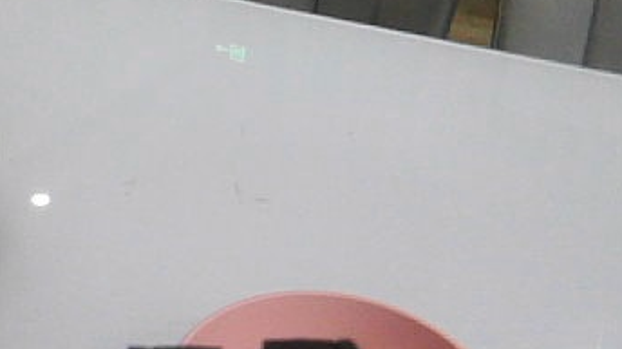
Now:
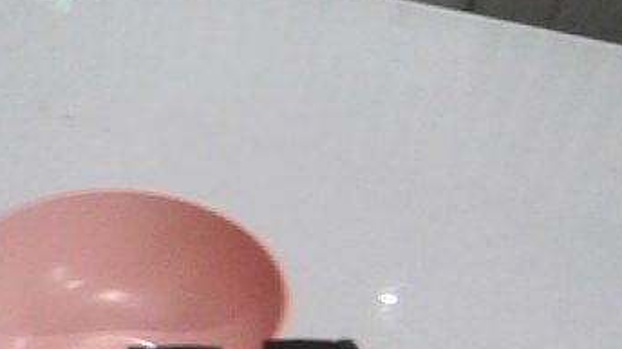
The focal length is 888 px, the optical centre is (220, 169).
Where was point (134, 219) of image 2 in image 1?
[331, 319]
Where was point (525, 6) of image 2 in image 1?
out of view
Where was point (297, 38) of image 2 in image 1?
[485, 116]
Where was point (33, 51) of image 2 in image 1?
[223, 132]
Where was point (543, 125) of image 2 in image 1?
out of view
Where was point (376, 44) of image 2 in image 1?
[570, 122]
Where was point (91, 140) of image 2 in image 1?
[280, 225]
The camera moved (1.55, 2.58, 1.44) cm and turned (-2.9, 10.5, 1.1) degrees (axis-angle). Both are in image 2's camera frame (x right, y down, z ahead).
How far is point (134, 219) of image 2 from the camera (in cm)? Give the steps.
Same point in image 1: (331, 319)
Lens distortion: small
Without the rotation = (331, 319) rotated by (2.9, -10.5, -1.1) degrees = (170, 272)
Shift in y = 272 - 219 = 53 px
Pixels from centre = 272 - 169 = 103 px
Depth = (focal length * move down - pixels from centre * move ahead) / shift = (888 * 2.58 - 103 * 1.44) / 53 = (2291.04 - 148.32) / 53 = 2142.72 / 53 = 40.4 cm
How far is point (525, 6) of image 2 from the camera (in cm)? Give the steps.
Same point in image 1: out of view, so can't triangulate
Estimated depth ≈ 125.4 cm
